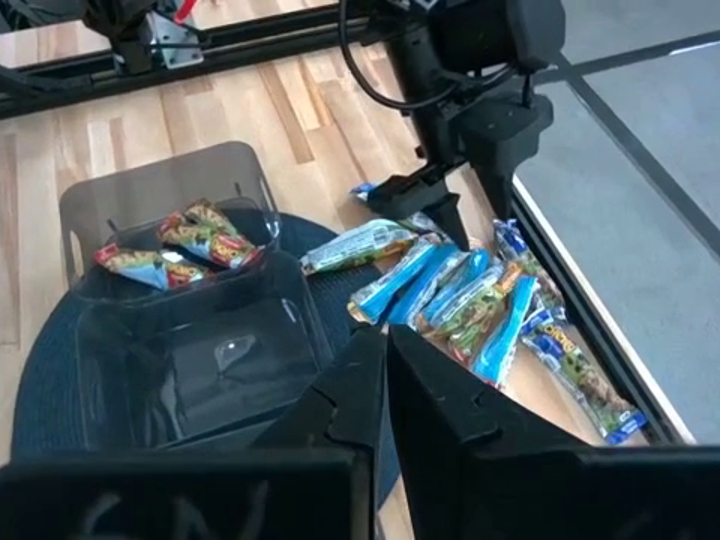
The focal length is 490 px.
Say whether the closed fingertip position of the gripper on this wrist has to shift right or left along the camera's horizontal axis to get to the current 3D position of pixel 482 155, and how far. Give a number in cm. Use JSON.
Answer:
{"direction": "right", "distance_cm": 8.8}

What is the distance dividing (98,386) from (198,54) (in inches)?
18.61

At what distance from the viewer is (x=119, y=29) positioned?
0.59 metres

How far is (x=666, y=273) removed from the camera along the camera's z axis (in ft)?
5.02

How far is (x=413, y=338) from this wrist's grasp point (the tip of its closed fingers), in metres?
0.01

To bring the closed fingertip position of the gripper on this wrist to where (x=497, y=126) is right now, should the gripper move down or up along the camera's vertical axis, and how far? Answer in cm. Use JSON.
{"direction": "up", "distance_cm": 12.8}

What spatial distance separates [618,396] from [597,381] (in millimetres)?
34

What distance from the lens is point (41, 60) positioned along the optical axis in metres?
0.67

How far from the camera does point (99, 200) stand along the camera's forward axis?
496 mm

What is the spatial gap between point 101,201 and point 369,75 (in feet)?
1.30

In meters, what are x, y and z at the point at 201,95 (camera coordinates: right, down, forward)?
(-0.215, -0.238, 0.657)

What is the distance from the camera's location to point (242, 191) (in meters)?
0.56

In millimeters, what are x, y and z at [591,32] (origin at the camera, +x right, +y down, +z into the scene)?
(1009, -1036, 2139)

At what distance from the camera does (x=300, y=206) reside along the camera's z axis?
0.57m

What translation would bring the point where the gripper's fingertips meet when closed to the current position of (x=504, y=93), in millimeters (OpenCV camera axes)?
(109, -160, 286)

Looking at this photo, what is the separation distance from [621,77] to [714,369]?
48.13 inches

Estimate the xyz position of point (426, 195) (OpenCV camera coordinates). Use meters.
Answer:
(0.055, -0.062, 0.411)

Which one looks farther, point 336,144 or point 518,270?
point 336,144

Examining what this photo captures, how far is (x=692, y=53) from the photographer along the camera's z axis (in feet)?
6.86

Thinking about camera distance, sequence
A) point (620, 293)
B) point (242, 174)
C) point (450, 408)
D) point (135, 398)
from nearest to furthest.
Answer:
point (450, 408), point (135, 398), point (242, 174), point (620, 293)

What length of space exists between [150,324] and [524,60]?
1.288ft

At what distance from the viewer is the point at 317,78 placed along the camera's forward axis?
2.239ft

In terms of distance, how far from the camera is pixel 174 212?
54.0 centimetres

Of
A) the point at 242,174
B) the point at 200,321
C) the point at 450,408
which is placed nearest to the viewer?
the point at 450,408

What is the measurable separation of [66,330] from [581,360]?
1.634 feet

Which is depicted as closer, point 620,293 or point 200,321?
point 200,321
